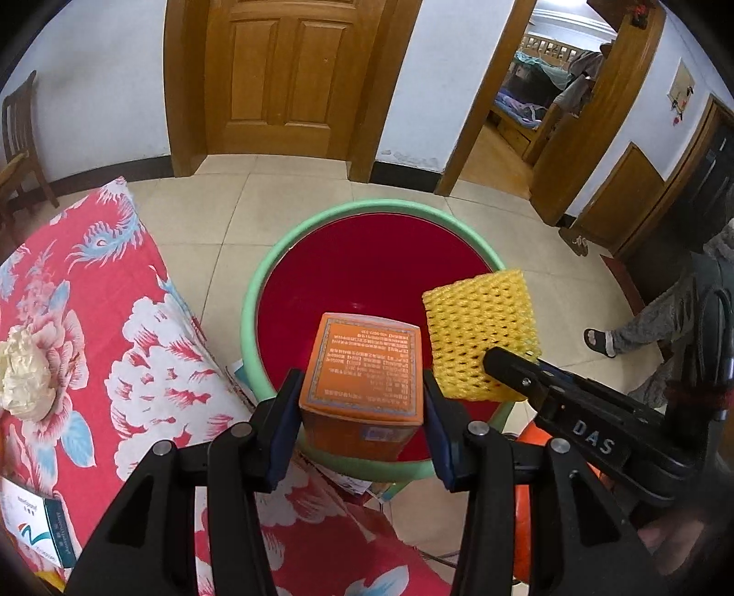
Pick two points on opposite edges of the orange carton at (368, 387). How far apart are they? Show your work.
Real size ≈ 4.4 cm
Opposite edges: (304, 379), (422, 394)
Size in pixels = √((422 - 304)² + (394 - 379)²) = 119 px
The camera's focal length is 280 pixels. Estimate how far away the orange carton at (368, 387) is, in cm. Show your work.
Distance = focal length × real size / size in pixels = 280 × 4.4 / 119 = 10.4 cm
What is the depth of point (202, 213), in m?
0.956
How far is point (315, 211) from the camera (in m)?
1.082
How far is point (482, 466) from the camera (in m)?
0.060
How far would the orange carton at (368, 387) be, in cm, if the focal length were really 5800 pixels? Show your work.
Distance = focal length × real size / size in pixels = 5800 × 4.4 / 119 = 214.5 cm
